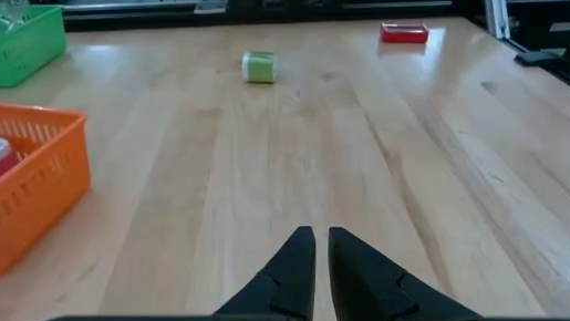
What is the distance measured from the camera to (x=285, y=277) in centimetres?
7.2

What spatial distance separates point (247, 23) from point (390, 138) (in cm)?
37.1

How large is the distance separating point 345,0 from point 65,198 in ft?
1.655

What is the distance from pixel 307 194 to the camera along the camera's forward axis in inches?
10.04

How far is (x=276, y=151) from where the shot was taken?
0.300m

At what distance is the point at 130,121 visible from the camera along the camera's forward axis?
34.6 cm

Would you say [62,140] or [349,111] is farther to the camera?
[349,111]

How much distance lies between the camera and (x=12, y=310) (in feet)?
0.611

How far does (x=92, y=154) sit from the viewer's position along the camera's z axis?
0.991ft

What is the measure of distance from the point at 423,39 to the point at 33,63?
1.649ft

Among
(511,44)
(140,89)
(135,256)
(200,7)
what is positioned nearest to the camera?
(135,256)

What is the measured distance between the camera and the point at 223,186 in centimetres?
26.4

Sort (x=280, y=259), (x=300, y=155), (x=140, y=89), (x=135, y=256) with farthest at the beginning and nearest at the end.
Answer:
(x=140, y=89), (x=300, y=155), (x=135, y=256), (x=280, y=259)

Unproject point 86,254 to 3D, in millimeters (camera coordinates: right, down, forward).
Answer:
(-121, 57, 216)

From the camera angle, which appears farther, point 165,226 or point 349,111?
point 349,111

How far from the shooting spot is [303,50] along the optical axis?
48.6 cm

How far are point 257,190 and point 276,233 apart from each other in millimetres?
44

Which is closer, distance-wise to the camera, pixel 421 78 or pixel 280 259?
pixel 280 259

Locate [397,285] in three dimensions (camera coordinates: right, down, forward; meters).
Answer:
(0.022, 0.024, 0.068)

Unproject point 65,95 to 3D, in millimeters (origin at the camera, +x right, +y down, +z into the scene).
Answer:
(-241, -71, 395)

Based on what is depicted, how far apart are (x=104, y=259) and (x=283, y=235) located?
0.109 m

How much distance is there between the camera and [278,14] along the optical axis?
1.903ft

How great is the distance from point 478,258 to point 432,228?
0.031 meters
